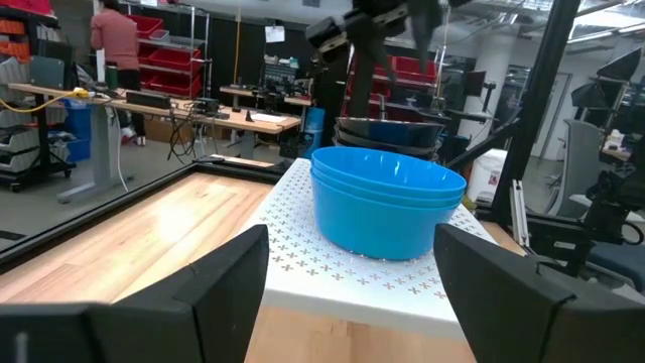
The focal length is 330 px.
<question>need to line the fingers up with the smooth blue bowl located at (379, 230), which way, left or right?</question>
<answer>I'd say right.</answer>
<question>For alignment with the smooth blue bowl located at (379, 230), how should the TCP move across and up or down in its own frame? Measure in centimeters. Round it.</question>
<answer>It's 3cm to the right and 5cm down.</answer>
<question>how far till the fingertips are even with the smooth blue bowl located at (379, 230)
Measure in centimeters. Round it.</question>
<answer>10cm.</answer>
